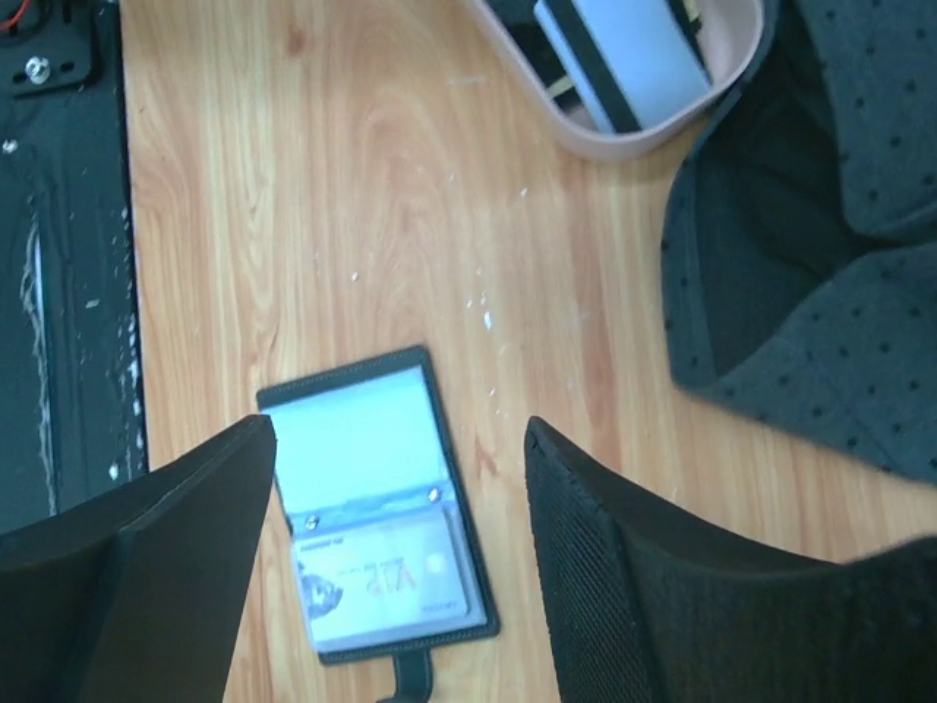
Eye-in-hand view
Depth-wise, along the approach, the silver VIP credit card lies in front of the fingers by 4 cm.
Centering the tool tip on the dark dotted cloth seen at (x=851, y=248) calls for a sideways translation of 21 cm right.
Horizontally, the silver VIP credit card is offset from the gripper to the left.
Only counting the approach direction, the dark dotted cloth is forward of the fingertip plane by 14 cm.
